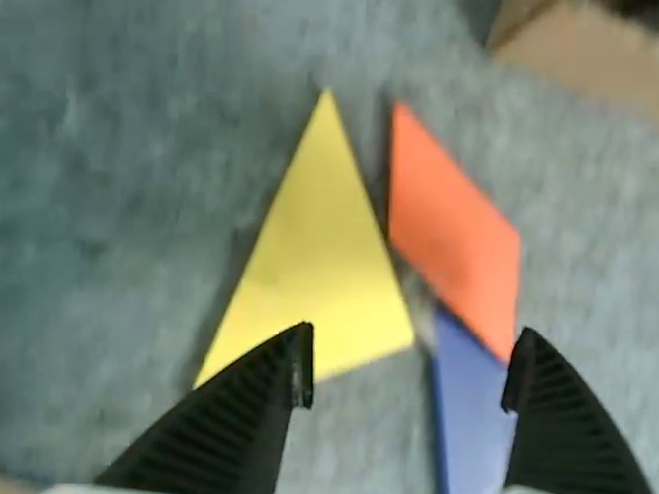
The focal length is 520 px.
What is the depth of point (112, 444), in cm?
15.3
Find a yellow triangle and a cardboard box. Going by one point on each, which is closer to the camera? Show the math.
Yellow triangle: pixel (320, 270), depth ≈ 14.8 cm
Cardboard box: pixel (553, 30), depth ≈ 11.2 cm
Compare the depths: 11.2 < 14.8
Closer to the camera: cardboard box
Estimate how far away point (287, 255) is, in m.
0.15
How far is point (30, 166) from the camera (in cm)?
14.5
